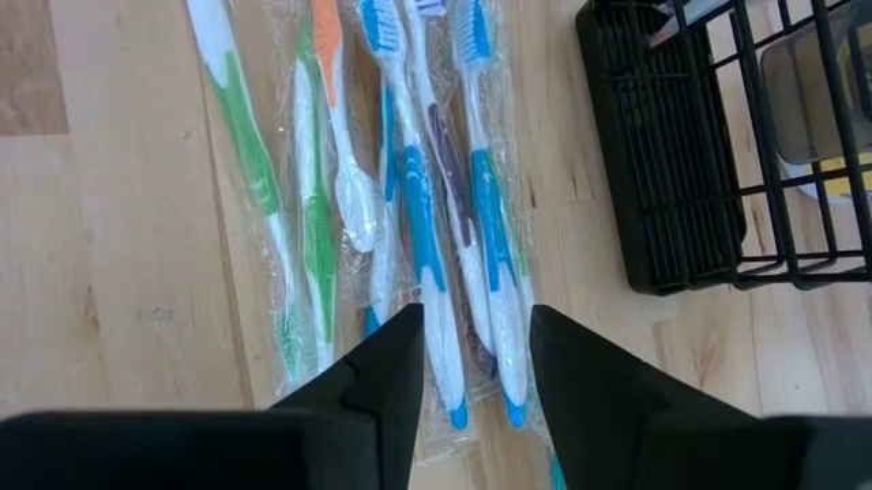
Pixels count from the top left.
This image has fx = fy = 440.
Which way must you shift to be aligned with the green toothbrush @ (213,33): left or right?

Left.

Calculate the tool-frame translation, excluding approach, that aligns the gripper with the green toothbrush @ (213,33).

Left by 94 millimeters, up by 72 millimeters.

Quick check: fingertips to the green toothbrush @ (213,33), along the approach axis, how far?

85 millimeters.

